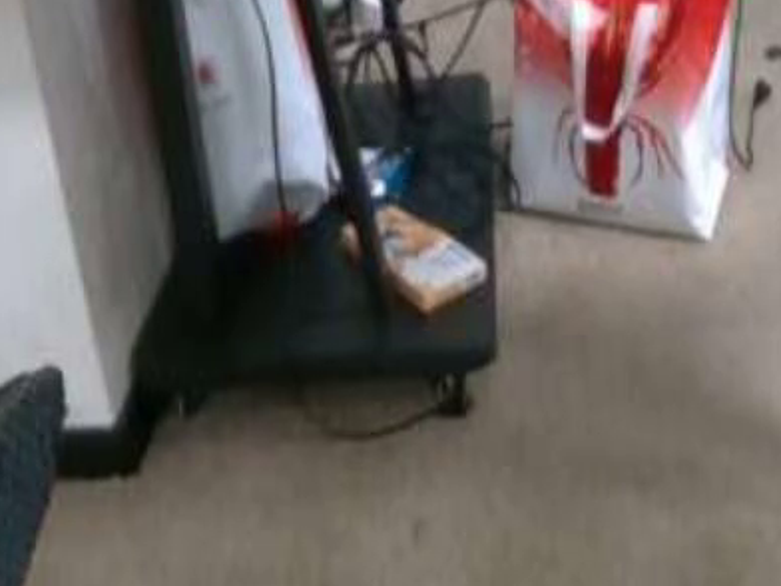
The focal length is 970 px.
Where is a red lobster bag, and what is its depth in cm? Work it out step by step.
Pixel: (626, 2)
Edge pixels: (516, 69), (731, 81)
Size in the image = sqrt((731 - 516)^2 + (81 - 69)^2) = 215 px
True size: about 27.4 cm
Depth = focal length * true size / size in the image = 970 * 27.4 / 215 = 123.6 cm
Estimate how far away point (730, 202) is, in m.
1.347
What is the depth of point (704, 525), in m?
0.911
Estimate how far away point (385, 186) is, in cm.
127.5
